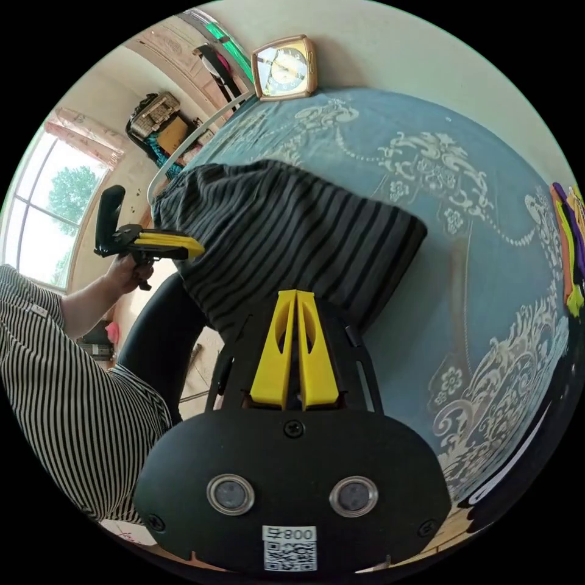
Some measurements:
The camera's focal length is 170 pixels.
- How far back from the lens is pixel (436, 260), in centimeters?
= 22.8
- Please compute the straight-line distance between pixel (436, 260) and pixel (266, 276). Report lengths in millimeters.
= 296
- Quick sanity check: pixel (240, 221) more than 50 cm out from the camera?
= no
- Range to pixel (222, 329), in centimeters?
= 29.3
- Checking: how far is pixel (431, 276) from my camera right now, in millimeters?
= 228
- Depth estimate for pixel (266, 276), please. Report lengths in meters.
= 0.297
